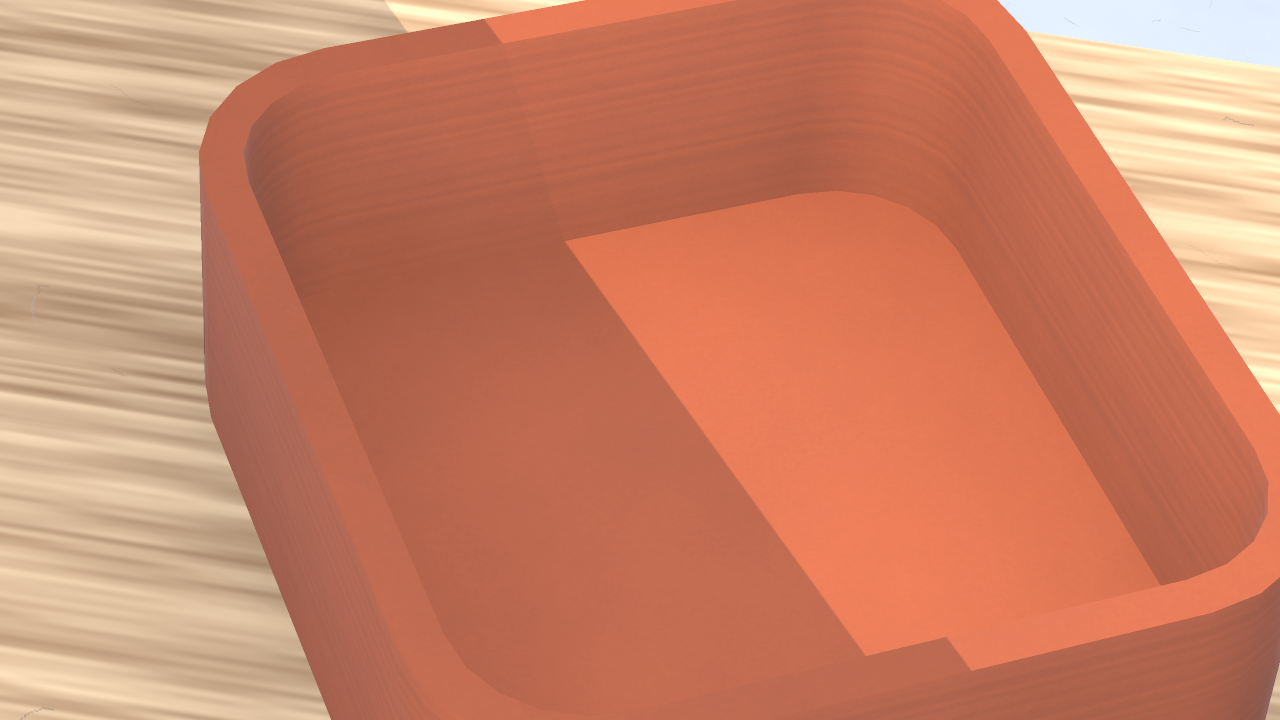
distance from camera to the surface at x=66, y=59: 64.1 cm
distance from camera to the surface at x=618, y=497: 57.3 cm
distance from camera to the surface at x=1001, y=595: 56.4 cm
